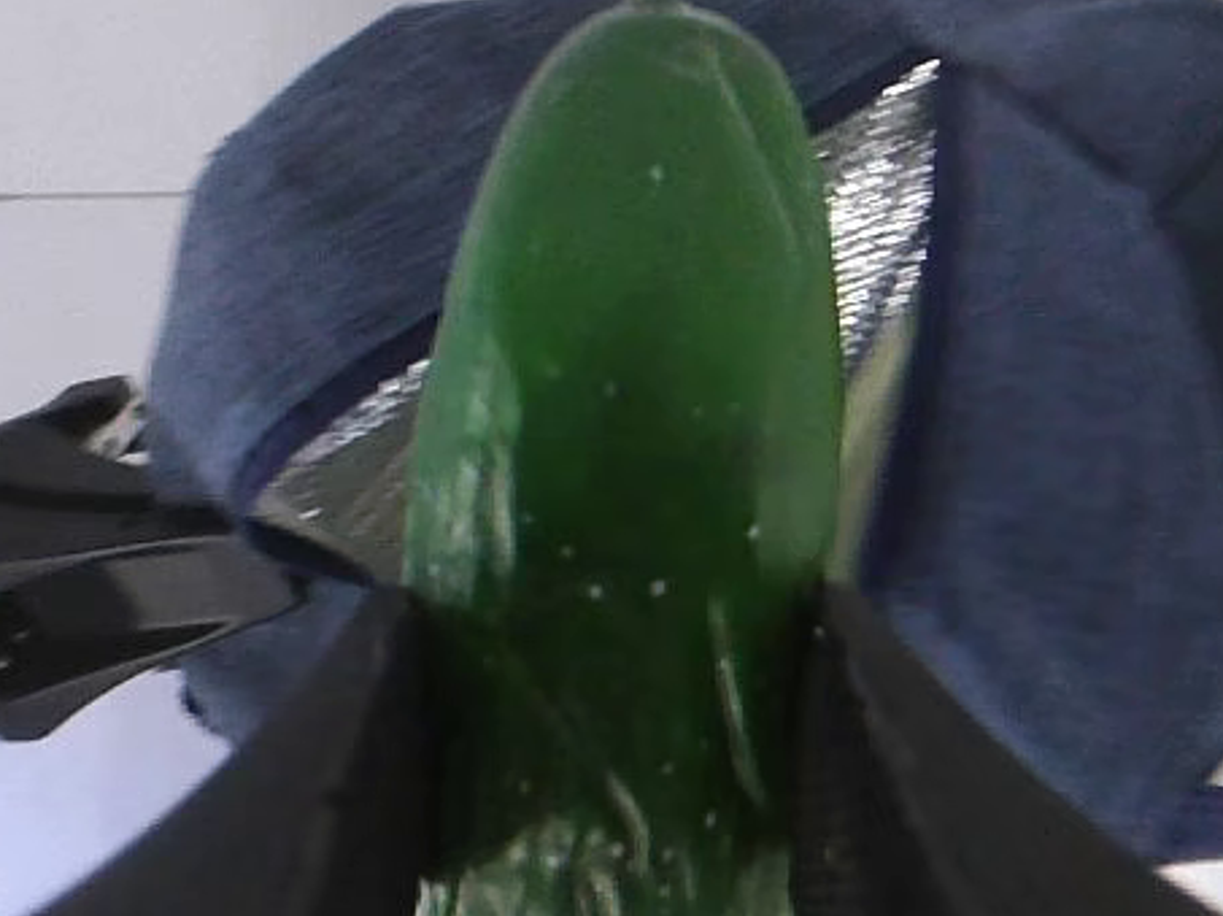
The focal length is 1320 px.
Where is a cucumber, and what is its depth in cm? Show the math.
Position in the image: (627, 425)
Endpoints: (406, 536), (826, 552)
Size in the image = √((826 - 406)² + (552 - 536)²) = 420 px
Physical size ≈ 3.5 cm
Distance = focal length × physical size / size in the image = 1320 × 3.5 / 420 = 11.0 cm
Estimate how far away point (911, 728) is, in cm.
9.2
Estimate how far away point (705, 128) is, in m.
0.102
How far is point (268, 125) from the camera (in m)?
0.201
